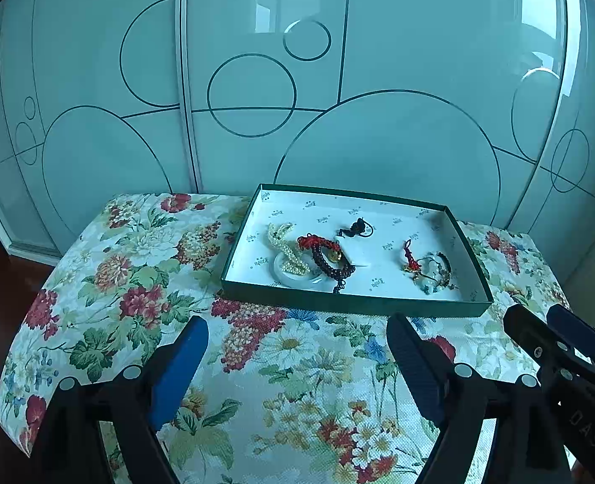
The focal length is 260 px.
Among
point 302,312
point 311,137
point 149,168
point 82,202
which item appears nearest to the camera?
point 302,312

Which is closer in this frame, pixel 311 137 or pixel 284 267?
pixel 284 267

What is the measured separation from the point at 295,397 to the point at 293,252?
18.2cm

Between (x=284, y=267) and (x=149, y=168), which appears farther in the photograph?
(x=149, y=168)

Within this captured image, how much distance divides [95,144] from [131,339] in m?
0.466

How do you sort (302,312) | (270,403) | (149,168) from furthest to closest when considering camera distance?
(149,168) → (302,312) → (270,403)

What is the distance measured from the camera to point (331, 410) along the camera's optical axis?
0.648 ft

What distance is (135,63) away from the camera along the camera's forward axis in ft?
1.035

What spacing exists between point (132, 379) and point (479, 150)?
55.9 centimetres

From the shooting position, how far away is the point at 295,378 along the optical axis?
0.222 metres

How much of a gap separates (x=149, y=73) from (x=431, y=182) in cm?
56.5

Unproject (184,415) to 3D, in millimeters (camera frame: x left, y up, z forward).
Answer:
(104, -158, 182)

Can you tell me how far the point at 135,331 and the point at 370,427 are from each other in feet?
0.874

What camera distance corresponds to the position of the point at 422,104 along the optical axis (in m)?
0.351

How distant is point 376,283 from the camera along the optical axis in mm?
314

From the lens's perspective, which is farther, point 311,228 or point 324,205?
point 324,205

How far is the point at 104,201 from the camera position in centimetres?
52.2

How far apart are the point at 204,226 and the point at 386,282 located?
279 millimetres

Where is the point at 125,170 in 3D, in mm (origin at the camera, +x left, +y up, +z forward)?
(381, 162, 468)

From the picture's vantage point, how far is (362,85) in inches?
13.62

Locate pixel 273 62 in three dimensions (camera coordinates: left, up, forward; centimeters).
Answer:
(3.7, 28.0, 33.2)

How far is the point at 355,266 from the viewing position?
326 millimetres

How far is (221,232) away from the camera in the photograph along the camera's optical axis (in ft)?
1.234
